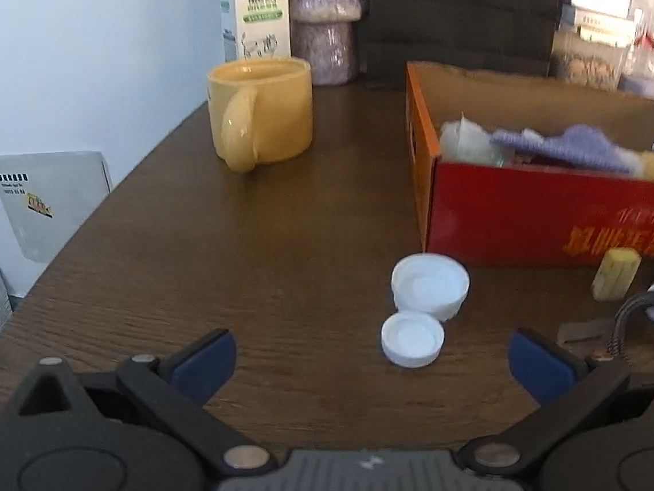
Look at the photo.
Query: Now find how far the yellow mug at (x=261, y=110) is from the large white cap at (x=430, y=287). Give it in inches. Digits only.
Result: 8.3
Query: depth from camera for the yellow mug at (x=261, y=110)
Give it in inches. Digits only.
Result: 13.2
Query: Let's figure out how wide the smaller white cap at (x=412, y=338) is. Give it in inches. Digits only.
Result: 1.2
